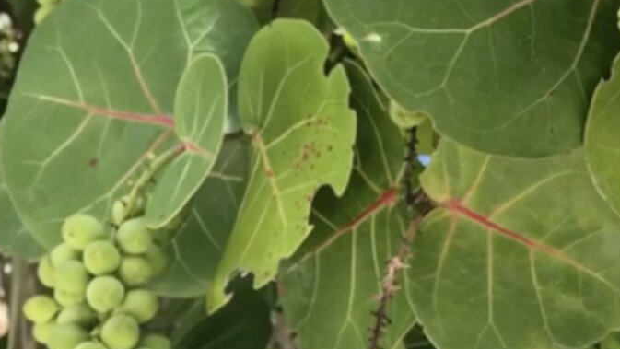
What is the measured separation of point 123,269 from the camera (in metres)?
0.70

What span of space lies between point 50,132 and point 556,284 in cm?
36

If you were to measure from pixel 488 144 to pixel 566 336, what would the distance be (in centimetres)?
20

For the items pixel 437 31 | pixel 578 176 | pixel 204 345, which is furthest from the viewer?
pixel 204 345

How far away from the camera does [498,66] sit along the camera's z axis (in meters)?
0.54

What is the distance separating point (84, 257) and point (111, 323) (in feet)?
0.14

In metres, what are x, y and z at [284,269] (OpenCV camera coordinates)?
(-0.02, 0.06, 0.78)

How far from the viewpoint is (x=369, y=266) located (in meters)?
0.75

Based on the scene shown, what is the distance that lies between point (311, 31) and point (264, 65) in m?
0.04

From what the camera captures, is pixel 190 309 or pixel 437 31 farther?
pixel 190 309

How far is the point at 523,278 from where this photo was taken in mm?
707

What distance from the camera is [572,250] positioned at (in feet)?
2.25

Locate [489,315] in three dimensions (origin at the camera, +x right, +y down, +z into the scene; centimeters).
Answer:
(11, 9, 71)

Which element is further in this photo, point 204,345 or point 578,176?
point 204,345

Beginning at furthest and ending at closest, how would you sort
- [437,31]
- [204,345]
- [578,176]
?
[204,345]
[578,176]
[437,31]

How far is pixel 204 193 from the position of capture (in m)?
0.80

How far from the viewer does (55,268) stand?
0.70 metres

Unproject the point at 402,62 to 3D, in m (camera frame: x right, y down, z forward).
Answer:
(0.04, -0.05, 0.55)

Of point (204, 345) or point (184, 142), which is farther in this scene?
point (204, 345)

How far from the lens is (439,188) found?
73 centimetres

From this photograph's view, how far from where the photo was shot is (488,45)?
542mm

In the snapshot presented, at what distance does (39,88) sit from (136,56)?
0.08 metres

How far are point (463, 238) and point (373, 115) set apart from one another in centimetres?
10
